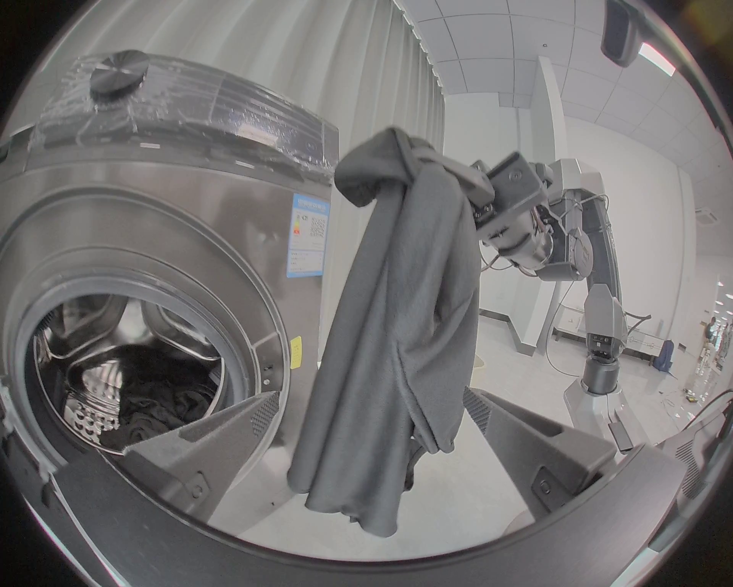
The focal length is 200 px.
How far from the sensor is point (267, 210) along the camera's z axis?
0.204 m

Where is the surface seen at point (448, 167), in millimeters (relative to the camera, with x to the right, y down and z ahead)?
(56, -86, 115)

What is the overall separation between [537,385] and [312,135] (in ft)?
5.448

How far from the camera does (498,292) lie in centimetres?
220.0

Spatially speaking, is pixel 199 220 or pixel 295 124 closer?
pixel 199 220

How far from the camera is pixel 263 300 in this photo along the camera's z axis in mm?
233

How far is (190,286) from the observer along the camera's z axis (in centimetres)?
16.2

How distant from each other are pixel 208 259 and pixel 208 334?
3.30 inches

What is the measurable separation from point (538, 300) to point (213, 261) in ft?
6.139

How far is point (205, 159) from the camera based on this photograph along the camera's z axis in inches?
5.15

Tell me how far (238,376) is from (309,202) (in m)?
0.252

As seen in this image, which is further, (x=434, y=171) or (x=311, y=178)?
(x=311, y=178)

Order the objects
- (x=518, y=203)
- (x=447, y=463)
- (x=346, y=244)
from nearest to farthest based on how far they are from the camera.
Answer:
(x=518, y=203) < (x=447, y=463) < (x=346, y=244)

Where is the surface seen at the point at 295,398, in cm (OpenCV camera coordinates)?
(-12.5, 18.5, 31.1)

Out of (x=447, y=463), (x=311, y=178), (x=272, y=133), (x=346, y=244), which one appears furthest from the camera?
(x=346, y=244)

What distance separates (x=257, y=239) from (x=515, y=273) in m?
2.662

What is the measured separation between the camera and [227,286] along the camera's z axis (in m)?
0.194

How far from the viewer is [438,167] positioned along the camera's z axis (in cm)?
10.3

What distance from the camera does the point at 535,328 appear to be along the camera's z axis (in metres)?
1.305

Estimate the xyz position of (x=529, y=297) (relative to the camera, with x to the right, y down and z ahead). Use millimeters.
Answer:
(1476, 43, 1482)

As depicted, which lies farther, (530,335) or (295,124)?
(530,335)

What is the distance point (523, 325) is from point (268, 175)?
6.616 ft

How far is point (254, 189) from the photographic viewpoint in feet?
0.600
